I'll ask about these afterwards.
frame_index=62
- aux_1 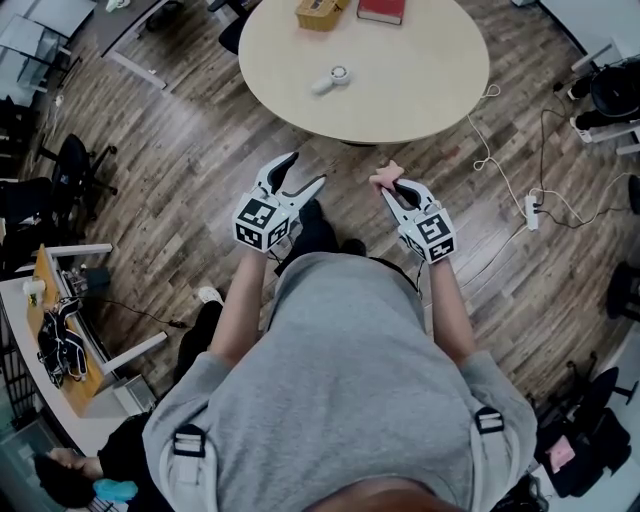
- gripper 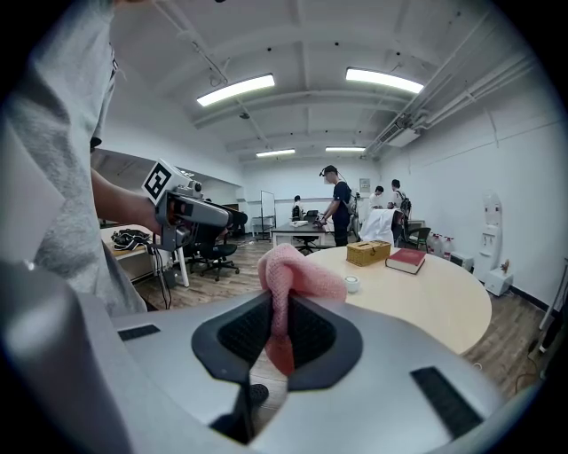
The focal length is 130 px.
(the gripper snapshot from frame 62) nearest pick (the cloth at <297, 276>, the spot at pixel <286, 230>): the cloth at <297, 276>
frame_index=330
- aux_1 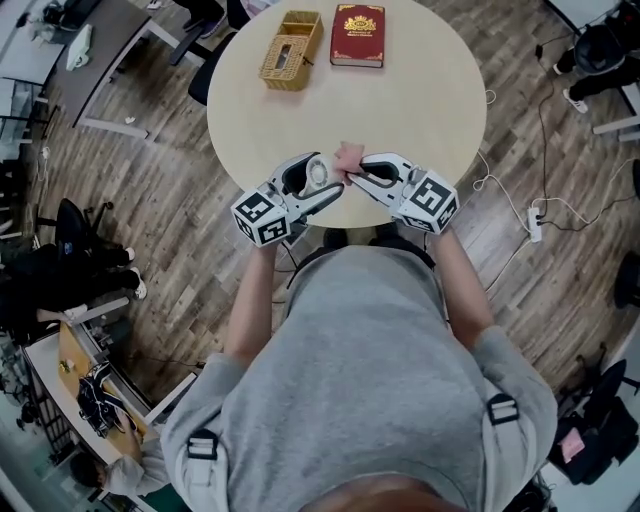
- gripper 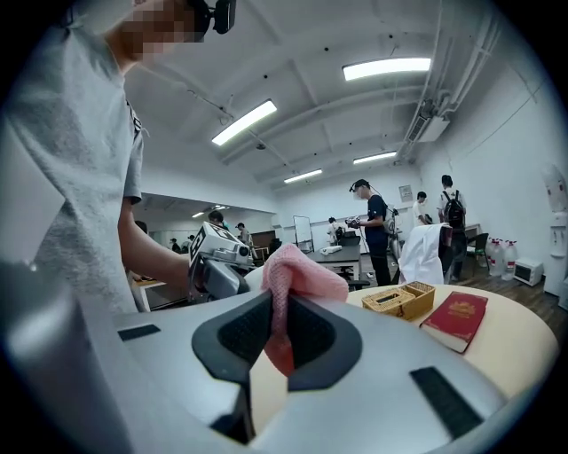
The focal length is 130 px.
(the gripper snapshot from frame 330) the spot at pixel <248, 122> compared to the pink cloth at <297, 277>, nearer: the pink cloth at <297, 277>
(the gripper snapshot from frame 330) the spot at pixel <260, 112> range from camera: 1.55 metres
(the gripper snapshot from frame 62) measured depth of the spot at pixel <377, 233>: 1.11 metres
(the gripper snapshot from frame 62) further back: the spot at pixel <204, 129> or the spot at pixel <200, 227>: the spot at pixel <204, 129>
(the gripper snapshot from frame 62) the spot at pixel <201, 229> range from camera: 0.23 metres
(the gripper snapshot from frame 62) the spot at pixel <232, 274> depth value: 2.18 metres
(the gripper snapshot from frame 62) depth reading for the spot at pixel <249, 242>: 4.33 metres
